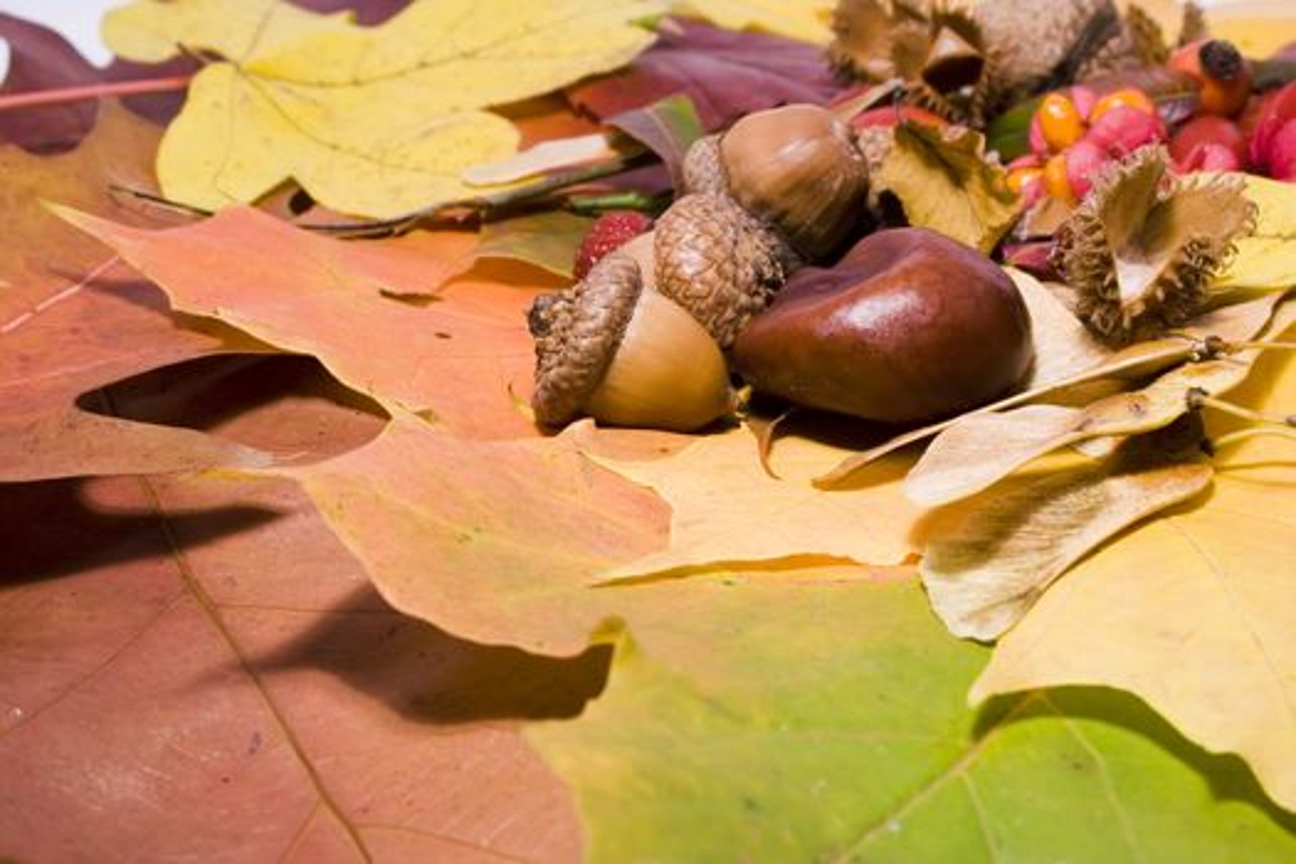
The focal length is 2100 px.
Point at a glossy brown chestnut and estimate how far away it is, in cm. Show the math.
Location: (892, 332)
Opposite edges: (734, 349), (1028, 317)
Span in pixels = sqrt((1028 - 734)^2 + (349 - 317)^2) = 296 px
True span ≈ 3.0 cm
Distance = focal length * true span / span in pixels = 2100 * 3.0 / 296 = 21.3 cm
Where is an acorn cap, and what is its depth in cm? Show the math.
Location: (581, 336)
Opposite edges: (539, 420), (620, 255)
Span in pixels = sqrt((620 - 539)^2 + (420 - 255)^2) = 184 px
True span ≈ 2.0 cm
Distance = focal length * true span / span in pixels = 2100 * 2.0 / 184 = 22.8 cm
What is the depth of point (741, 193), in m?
0.249
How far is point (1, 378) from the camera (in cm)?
23.1
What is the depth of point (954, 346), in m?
0.214
